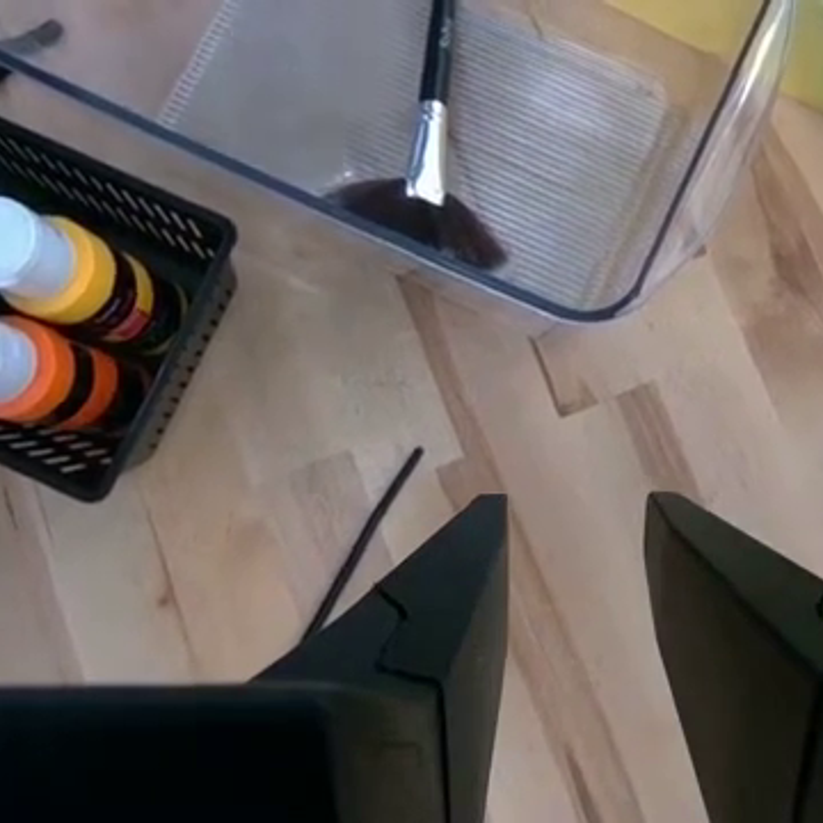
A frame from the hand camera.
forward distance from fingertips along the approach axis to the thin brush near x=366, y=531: 177 mm.
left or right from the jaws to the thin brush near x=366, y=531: Left.
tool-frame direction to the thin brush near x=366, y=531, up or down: Down.
